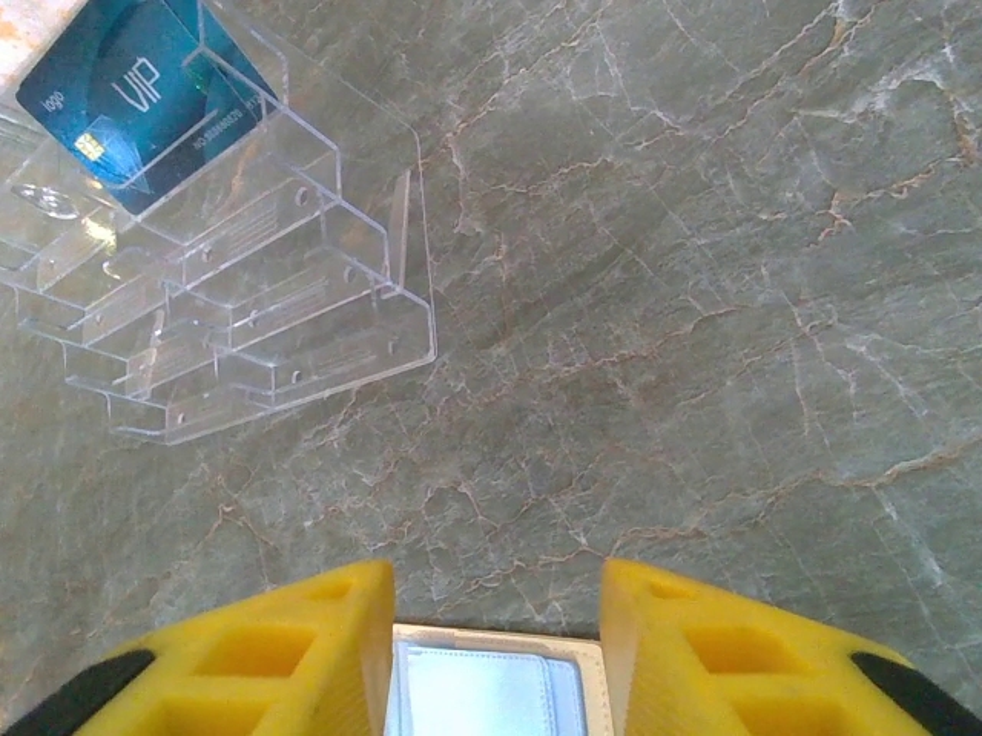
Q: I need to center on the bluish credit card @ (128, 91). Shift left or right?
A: Left
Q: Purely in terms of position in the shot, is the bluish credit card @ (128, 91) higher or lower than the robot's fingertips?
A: Higher
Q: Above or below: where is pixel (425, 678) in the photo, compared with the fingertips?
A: Below
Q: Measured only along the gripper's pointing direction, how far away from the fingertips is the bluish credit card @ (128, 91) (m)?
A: 0.153 m
